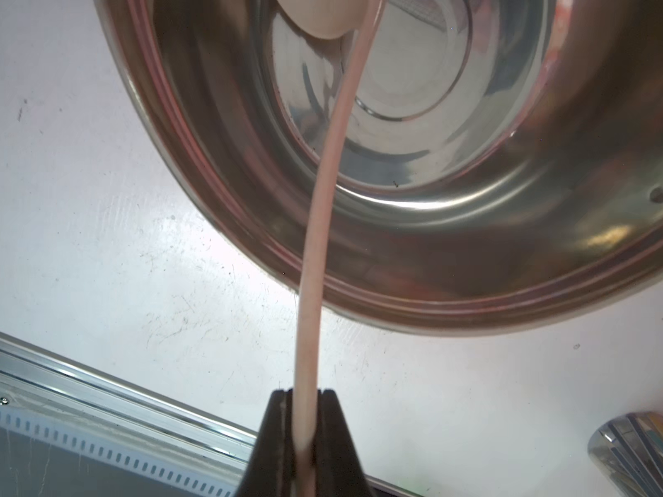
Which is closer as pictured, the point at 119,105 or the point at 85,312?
the point at 119,105

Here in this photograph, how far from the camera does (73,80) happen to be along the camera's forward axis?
0.188m

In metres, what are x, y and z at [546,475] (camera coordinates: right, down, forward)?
(0.252, 0.250, 0.353)

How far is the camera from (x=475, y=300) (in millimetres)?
135

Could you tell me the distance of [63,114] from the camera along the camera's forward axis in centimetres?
19.5

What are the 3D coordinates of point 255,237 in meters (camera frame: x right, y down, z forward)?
(-0.033, -0.004, 0.116)

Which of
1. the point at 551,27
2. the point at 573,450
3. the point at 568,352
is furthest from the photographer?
the point at 573,450

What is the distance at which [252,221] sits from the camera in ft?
0.391

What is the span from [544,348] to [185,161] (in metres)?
0.343

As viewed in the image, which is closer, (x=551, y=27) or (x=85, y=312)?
(x=551, y=27)

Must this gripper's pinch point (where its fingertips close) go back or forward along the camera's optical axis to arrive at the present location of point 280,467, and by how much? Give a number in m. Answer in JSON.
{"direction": "back", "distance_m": 0.038}

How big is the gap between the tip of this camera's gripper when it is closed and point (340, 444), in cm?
2.7

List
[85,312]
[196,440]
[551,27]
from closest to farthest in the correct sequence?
[551,27] < [85,312] < [196,440]

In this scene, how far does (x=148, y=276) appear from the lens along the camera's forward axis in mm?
244

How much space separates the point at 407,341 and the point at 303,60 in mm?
243

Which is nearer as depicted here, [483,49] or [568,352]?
[483,49]

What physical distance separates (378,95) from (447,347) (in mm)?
224

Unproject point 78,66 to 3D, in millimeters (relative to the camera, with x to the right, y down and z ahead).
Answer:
(-183, -123, 185)

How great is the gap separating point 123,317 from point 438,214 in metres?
0.299

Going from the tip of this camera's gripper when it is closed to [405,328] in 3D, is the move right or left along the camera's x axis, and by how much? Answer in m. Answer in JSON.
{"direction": "right", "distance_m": 0.039}

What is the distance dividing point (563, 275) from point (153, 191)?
0.270 metres

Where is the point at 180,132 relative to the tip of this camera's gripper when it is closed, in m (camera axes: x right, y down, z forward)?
(-0.053, -0.093, 0.011)

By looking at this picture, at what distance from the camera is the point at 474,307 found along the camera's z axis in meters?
0.133

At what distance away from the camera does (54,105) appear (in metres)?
0.193

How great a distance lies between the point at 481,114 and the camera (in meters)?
0.210

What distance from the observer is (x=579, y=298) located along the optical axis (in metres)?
0.129

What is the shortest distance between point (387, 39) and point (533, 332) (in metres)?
0.272
